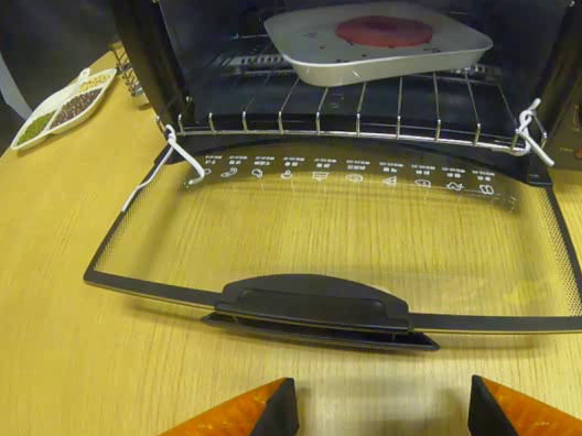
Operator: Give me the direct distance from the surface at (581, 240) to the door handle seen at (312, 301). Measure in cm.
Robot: Estimated: 17.7 centimeters.
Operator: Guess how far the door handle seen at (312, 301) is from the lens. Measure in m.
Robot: The depth is 0.150 meters.
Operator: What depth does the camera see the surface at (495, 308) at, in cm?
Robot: Close to 14.1 centimeters.
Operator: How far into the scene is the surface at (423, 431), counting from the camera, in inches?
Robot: The camera is 4.9 inches from the surface at (423, 431).
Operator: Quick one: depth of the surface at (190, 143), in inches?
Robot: The surface at (190, 143) sits about 9.5 inches away.
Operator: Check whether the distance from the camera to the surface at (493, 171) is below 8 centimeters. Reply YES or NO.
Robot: NO.
